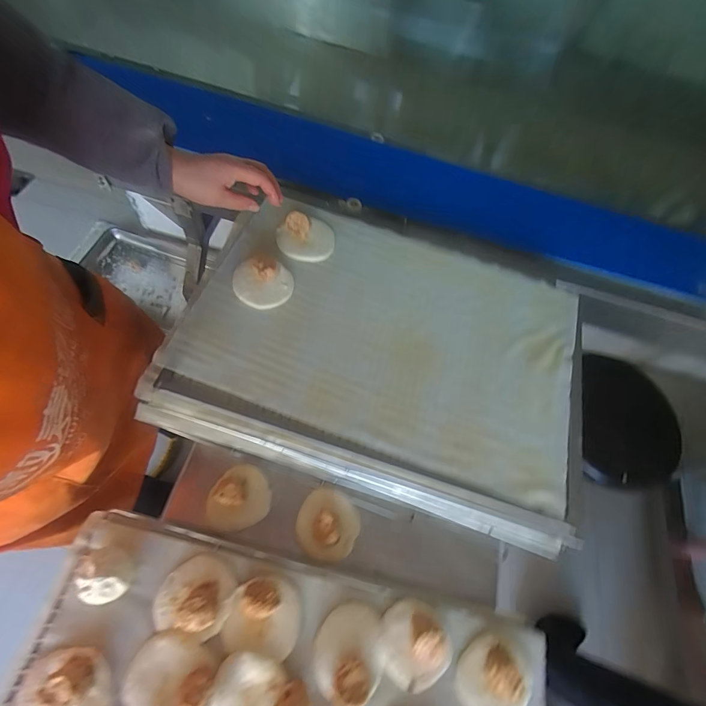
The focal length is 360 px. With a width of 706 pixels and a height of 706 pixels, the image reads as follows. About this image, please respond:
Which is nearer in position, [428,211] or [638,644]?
[428,211]

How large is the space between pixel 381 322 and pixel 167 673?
513mm

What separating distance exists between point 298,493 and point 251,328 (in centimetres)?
26.0

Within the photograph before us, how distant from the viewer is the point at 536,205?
0.915 m

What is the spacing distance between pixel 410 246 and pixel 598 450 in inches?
27.08

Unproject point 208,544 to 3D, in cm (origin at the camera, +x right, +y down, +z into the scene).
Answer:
(-18.9, 24.9, 47.0)

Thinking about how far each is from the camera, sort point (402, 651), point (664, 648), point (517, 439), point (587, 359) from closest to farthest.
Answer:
point (402, 651)
point (517, 439)
point (587, 359)
point (664, 648)

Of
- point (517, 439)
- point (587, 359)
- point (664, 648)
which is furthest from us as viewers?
point (664, 648)

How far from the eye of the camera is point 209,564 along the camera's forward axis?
0.459 m

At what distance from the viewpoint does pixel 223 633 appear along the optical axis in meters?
0.430

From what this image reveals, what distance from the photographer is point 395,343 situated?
579 millimetres

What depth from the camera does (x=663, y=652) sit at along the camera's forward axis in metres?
1.253

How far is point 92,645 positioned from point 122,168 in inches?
21.67

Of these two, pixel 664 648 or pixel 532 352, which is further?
pixel 664 648

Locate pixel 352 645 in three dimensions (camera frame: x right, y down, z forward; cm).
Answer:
(0.0, 35.4, 43.6)

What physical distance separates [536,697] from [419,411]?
1.231ft

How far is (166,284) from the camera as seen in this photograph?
1559 millimetres

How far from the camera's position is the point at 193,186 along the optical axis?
0.464m

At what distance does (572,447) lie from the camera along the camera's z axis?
0.532 meters

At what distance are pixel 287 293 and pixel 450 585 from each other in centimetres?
49.7

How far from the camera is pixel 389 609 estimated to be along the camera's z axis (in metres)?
0.464

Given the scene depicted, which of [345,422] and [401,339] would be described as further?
[401,339]

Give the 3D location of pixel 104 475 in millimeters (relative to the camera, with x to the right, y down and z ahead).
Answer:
(-381, 187, 553)
